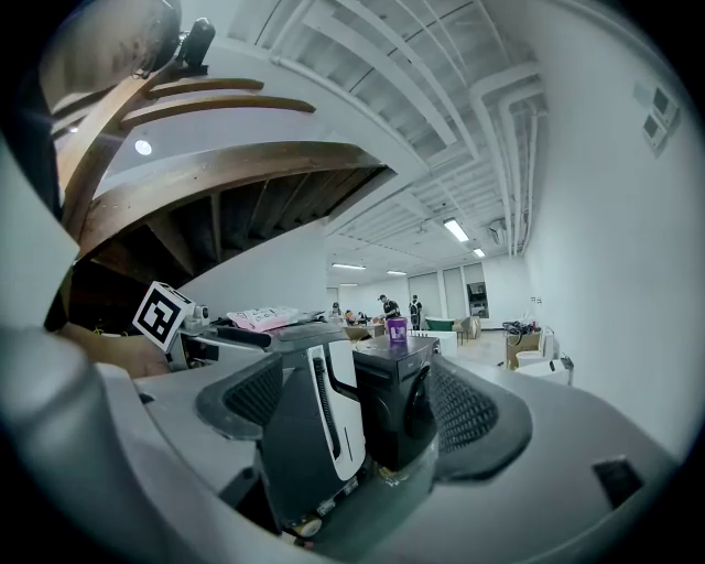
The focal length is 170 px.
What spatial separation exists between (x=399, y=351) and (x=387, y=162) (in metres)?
1.495

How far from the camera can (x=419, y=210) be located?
7.063 feet

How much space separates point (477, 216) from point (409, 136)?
2.230 meters

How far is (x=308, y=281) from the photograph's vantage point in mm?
2003

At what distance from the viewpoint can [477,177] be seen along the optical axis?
1639 mm

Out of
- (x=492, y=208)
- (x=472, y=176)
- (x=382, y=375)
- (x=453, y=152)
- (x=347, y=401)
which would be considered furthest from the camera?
(x=492, y=208)

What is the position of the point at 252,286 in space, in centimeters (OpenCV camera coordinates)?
(-100.7, 9.0, 151.2)

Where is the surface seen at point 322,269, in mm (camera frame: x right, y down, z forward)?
(-421, -114, 2185)

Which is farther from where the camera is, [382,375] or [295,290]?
[295,290]

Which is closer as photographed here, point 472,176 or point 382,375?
point 382,375

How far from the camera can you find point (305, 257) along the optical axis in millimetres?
2029

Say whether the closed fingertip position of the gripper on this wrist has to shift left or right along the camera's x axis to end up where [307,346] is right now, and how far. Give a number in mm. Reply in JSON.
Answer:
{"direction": "left", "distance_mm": 163}

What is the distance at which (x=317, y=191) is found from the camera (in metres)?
1.222

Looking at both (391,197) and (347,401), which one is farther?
(391,197)

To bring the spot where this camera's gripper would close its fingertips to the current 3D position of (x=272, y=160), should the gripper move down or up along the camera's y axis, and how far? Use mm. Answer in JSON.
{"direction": "up", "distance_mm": 596}

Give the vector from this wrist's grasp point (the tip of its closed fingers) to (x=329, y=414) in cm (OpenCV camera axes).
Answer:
(-8.9, 49.6, 44.8)

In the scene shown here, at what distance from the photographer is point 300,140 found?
0.752 meters

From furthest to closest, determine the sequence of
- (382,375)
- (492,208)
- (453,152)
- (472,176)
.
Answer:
(492,208)
(472,176)
(453,152)
(382,375)

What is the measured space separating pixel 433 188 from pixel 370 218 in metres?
1.089

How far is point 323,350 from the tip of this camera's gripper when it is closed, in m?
0.576

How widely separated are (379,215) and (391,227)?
0.550 meters

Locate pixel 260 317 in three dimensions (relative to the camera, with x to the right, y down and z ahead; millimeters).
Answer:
(-371, 159, 603)

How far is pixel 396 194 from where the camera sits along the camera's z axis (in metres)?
1.718

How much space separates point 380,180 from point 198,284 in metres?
2.024

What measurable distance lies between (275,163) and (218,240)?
2.424 ft

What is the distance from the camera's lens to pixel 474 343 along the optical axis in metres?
3.825

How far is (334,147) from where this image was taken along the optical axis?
3.010 ft
